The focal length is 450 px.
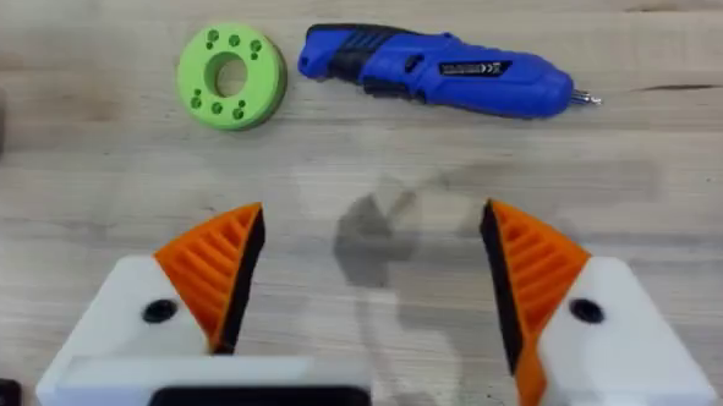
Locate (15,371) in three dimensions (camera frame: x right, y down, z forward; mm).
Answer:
(-321, 156, 418)

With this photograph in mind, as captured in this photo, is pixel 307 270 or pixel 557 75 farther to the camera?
pixel 307 270

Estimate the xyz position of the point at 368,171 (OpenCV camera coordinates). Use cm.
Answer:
(0.6, -2.6, 36.7)

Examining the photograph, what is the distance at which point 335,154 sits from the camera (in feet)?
1.215

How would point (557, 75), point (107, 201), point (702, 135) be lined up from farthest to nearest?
point (107, 201) → point (702, 135) → point (557, 75)

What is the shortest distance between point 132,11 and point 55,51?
8.4 centimetres

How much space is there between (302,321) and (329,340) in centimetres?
2.8

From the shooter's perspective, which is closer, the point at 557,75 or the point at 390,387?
the point at 557,75

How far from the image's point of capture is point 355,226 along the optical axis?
36.9 centimetres

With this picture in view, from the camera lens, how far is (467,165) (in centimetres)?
35.5

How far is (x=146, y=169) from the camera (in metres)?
0.395

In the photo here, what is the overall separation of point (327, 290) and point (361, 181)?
0.312 ft

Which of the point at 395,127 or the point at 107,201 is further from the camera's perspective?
the point at 107,201

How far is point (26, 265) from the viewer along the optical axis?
41.4 cm

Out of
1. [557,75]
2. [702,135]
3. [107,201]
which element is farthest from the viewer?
[107,201]

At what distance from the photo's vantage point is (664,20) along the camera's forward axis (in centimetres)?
33.2

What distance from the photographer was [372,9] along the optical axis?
1.194ft

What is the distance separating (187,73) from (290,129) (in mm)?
95

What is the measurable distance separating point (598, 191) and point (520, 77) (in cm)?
11.0

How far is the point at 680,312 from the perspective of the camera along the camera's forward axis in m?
0.335

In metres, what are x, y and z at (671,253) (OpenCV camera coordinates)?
(0.231, 0.038, 0.335)

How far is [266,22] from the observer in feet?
1.237

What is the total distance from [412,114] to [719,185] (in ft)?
0.763
